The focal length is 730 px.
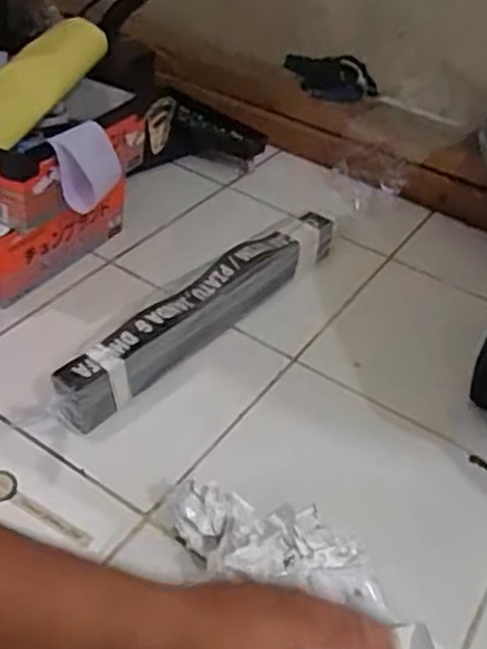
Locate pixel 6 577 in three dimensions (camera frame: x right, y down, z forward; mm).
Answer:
(-115, 123, 346)

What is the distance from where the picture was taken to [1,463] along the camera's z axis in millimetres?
722

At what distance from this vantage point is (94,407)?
0.754 meters

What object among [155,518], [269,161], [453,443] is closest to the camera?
[155,518]

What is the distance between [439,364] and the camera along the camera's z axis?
961 mm

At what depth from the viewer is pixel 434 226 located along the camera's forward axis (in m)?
1.195

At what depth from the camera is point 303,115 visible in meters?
1.320

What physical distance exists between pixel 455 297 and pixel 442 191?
0.696ft

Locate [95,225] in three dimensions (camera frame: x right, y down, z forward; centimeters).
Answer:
(-20.8, -13.9, 100.9)

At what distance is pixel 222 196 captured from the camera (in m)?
1.197

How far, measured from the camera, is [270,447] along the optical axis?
0.799 metres

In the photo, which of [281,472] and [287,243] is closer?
[281,472]

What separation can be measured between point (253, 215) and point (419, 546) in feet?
1.976

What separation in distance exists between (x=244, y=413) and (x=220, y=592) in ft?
1.539

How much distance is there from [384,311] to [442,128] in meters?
0.418

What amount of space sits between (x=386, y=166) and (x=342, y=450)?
607 millimetres

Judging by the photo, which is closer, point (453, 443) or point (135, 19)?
point (453, 443)

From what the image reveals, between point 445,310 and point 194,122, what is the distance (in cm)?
53.4

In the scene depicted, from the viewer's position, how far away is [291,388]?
2.890 ft

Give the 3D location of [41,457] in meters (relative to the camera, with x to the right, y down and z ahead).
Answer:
(-0.208, 0.136, 0.735)

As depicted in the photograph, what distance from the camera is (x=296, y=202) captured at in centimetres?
118.9

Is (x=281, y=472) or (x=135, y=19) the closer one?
(x=281, y=472)

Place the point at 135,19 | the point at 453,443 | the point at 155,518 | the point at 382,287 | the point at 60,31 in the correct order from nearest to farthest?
1. the point at 155,518
2. the point at 453,443
3. the point at 60,31
4. the point at 382,287
5. the point at 135,19
